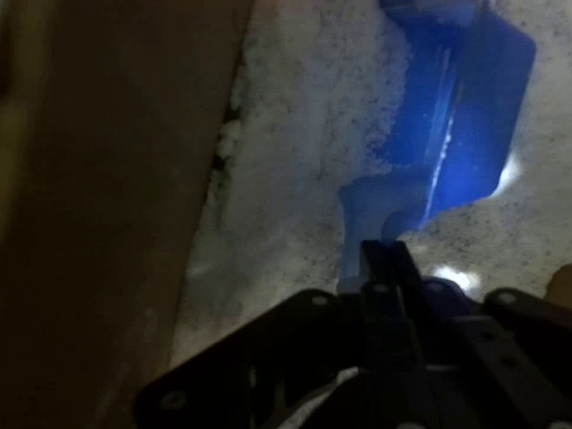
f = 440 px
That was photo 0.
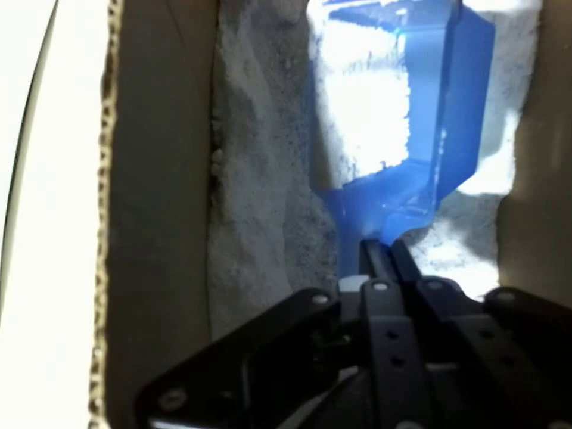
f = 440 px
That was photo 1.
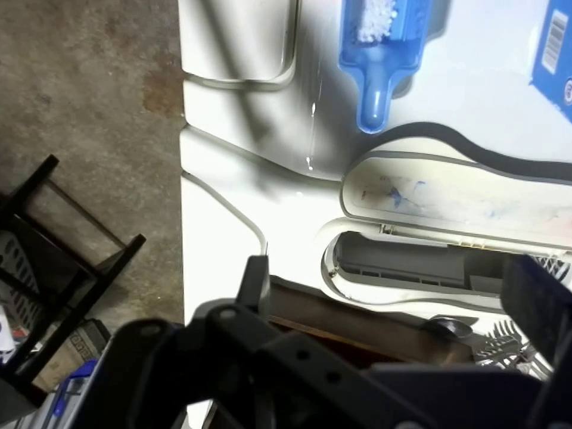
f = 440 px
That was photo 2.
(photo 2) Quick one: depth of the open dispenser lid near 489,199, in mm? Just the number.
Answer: 424
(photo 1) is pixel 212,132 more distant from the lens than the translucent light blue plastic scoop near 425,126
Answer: yes
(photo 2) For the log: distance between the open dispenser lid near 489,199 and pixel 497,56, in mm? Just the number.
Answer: 137
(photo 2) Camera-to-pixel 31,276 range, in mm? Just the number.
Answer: 1864
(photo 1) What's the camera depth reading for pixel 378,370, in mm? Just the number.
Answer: 85
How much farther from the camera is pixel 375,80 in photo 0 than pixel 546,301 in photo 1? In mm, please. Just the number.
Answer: 160
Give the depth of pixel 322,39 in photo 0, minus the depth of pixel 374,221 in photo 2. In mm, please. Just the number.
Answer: -170
